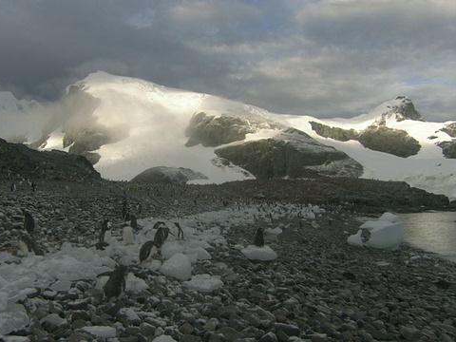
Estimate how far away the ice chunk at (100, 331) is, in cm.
325.4
